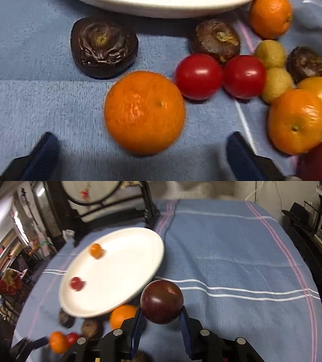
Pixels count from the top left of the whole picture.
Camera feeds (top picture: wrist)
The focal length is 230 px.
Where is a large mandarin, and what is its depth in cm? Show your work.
Pixel: (145, 112)
Endpoints: (115, 83), (174, 142)
Size in pixels = sqrt((174 - 115)^2 + (142 - 83)^2) = 83 px
Actual size: about 4.2 cm
Depth = focal length * actual size / size in pixels = 230 * 4.2 / 83 = 11.6 cm
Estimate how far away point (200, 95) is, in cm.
13.8
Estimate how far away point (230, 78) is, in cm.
14.3
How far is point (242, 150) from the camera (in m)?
0.092
